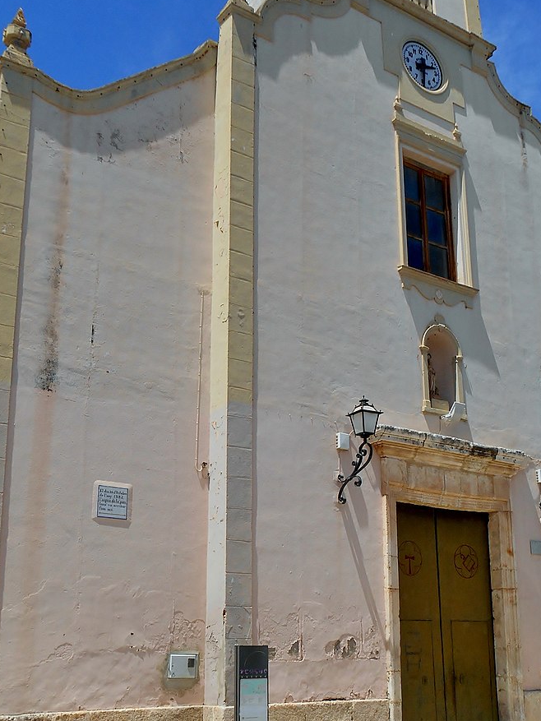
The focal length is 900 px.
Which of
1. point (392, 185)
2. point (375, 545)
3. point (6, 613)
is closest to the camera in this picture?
point (6, 613)

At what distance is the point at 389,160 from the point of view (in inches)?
453

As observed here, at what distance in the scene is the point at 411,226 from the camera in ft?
38.5

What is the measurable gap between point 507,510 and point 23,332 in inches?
243

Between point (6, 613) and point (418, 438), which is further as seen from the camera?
point (418, 438)

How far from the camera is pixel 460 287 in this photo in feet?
38.0

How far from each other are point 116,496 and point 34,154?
11.1 feet

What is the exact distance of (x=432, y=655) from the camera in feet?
32.7

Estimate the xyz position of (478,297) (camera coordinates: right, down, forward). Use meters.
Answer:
(2.72, -0.83, 11.88)

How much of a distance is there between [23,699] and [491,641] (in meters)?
5.73

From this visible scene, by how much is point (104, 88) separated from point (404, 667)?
6.89 m

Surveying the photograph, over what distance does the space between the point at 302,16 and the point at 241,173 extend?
8.52 feet

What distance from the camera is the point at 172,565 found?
8.46 meters

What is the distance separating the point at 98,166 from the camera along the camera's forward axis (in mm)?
9311

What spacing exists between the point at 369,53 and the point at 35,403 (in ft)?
21.7

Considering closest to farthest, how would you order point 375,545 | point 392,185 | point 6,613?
point 6,613 < point 375,545 < point 392,185

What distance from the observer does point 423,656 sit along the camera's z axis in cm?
987

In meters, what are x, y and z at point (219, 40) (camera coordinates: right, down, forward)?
(-0.57, -3.60, 10.55)

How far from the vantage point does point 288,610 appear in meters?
8.73

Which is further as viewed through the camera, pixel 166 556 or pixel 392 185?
pixel 392 185

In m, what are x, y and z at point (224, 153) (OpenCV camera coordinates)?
(-0.50, -2.23, 9.98)

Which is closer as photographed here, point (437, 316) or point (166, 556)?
point (166, 556)

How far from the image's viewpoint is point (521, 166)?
43.6ft
